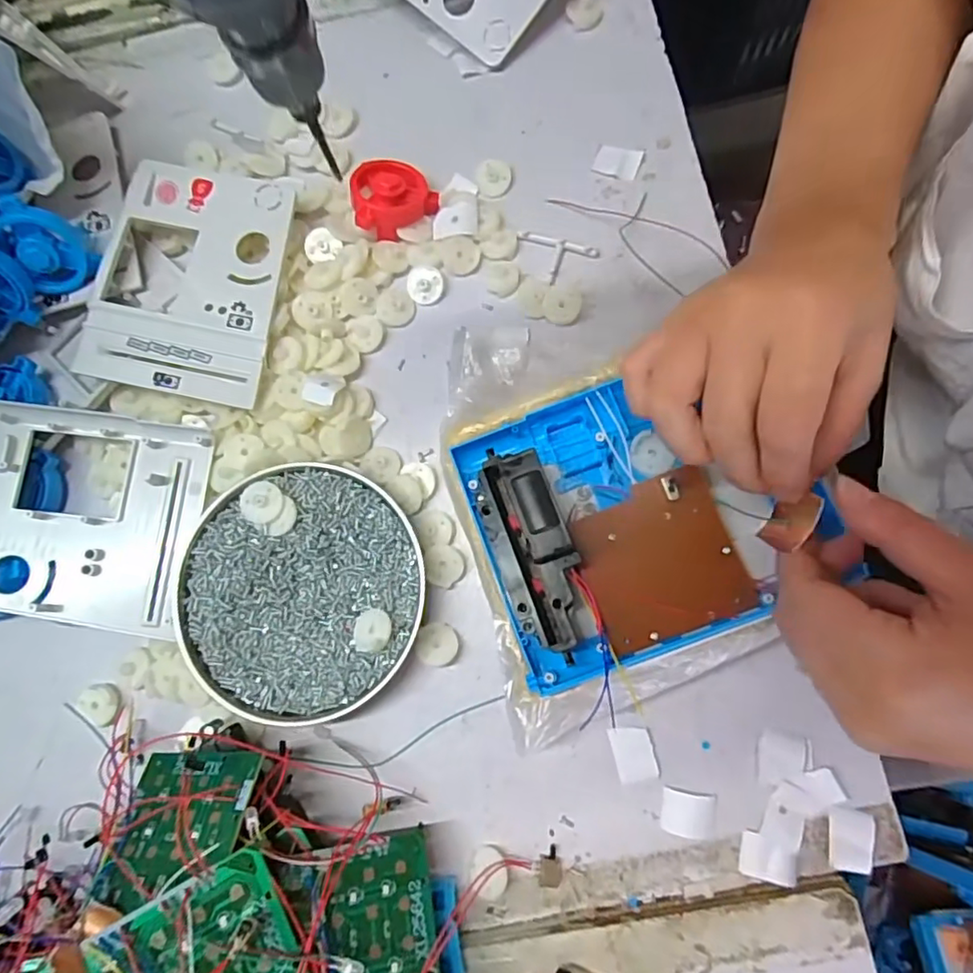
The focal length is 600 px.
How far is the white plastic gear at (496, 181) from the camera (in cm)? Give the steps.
Endpoints: (492, 158), (492, 199)
Physical size ~ 2.6 cm
Apparent size = 199 - 158 = 41 px
Distance from the camera = focal length * physical size / apparent size = 600 * 2.6 / 41 = 38.0 cm
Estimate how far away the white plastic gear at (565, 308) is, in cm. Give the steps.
Endpoints: (562, 285), (562, 326)
Physical size ~ 2.5 cm
Apparent size = 326 - 285 = 41 px
Distance from the camera = focal length * physical size / apparent size = 600 * 2.5 / 41 = 36.6 cm
